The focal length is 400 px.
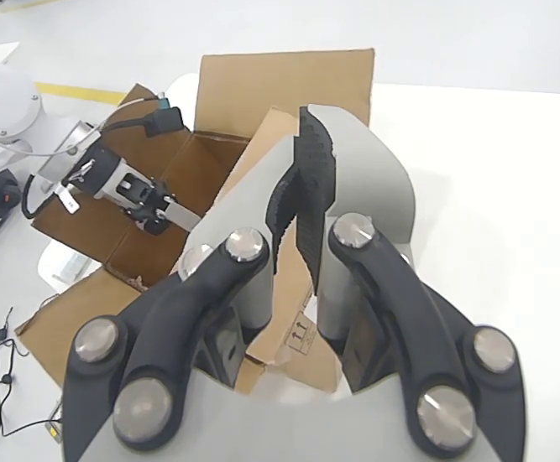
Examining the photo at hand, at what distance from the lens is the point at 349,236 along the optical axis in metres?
0.086

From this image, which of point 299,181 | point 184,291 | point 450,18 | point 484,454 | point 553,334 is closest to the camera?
point 484,454

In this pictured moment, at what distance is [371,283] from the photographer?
0.080 meters

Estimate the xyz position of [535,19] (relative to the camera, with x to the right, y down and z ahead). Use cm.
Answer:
(97.5, -78.8, 132.9)

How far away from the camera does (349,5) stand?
1.890 metres

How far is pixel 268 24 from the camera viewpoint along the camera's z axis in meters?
2.148

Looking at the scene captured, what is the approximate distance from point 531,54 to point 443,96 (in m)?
1.022

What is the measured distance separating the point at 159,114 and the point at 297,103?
0.176m

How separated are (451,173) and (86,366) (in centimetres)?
55.9

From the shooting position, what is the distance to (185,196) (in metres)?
0.672

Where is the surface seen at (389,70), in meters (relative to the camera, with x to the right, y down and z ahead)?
(0.447, -0.667, 1.581)

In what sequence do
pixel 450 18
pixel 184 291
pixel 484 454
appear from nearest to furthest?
pixel 484 454
pixel 184 291
pixel 450 18

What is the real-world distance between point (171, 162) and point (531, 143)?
525 millimetres

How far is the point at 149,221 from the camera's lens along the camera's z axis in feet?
1.674

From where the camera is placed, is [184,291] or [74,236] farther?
[74,236]

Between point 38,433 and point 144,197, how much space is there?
1.469 m

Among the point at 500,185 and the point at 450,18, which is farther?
the point at 450,18

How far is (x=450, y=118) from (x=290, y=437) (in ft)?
2.020

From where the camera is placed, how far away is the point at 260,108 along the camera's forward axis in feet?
1.750

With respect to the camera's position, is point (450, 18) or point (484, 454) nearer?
point (484, 454)

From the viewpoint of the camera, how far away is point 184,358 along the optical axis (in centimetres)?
7.1

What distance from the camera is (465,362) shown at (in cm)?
7.1

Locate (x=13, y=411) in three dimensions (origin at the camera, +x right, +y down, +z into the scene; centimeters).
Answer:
(-99.3, 66.3, 166.7)
